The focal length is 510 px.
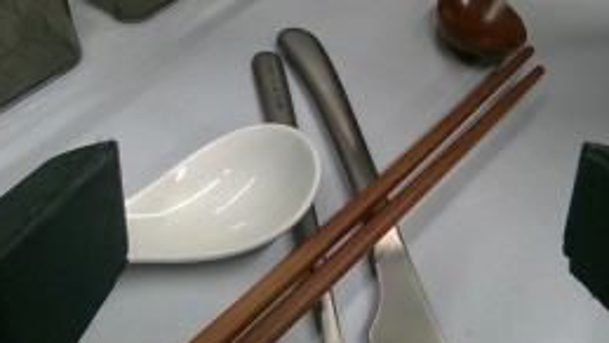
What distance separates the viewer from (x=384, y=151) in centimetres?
19.4

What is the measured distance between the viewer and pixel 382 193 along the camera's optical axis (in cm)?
16.5

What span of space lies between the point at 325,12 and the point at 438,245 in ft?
0.433

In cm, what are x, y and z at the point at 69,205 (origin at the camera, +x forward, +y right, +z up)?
(7.5, -3.5, -0.5)

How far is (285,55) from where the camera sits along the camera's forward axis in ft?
0.725

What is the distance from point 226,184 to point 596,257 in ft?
0.351

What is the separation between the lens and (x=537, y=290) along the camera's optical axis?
164 mm

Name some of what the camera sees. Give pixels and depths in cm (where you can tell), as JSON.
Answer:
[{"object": "metal fork", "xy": [285, 120]}, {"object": "dark wooden spoon", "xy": [476, 15], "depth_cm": 22.9}, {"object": "white ceramic spoon", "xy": [215, 203], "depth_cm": 15.9}, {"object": "metal knife", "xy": [332, 102], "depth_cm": 20.1}]

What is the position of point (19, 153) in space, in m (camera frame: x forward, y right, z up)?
(0.180, -0.101, 0.006)

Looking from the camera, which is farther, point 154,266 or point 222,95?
point 222,95

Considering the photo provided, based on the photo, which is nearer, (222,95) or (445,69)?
(222,95)

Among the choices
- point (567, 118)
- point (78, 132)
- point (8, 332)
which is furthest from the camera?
point (567, 118)

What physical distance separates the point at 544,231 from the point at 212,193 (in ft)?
0.373

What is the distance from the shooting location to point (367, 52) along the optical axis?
0.757 ft

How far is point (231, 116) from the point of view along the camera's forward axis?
19.9cm

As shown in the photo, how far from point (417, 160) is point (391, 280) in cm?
4.2

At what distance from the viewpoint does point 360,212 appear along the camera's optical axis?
16.0 cm

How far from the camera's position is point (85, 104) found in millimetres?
197
